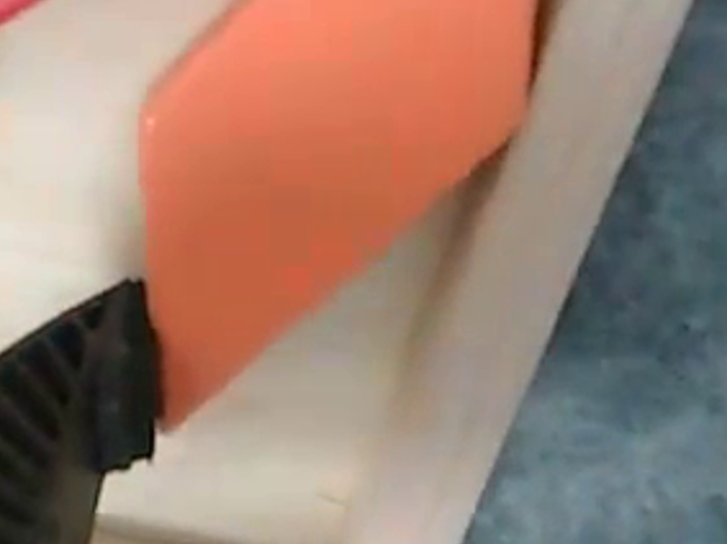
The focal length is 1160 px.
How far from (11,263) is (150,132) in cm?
2.2

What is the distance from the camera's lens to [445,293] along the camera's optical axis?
0.119 m

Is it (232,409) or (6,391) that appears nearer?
(6,391)

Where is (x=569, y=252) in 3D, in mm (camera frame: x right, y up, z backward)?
(20, 2, -116)

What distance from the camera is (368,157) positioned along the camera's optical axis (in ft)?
0.355

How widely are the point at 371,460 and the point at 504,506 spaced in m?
0.016

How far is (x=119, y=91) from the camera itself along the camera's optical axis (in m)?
0.109

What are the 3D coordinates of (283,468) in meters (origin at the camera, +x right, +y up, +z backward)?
(-0.009, -0.022, -0.131)

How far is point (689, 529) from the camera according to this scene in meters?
0.138

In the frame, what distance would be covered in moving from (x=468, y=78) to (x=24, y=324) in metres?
0.053

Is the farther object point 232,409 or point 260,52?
point 232,409

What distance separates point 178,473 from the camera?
131 mm

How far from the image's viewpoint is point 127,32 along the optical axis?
10.6 cm

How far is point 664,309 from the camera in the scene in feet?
0.406

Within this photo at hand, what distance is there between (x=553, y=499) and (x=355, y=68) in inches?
2.25

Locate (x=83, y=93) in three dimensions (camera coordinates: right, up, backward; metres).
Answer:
(-0.027, 0.017, -0.109)

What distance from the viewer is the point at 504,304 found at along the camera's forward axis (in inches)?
4.65

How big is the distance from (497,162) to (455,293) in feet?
0.046

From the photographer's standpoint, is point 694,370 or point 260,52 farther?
point 694,370

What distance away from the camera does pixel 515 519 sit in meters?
0.136

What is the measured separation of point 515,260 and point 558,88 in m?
0.018
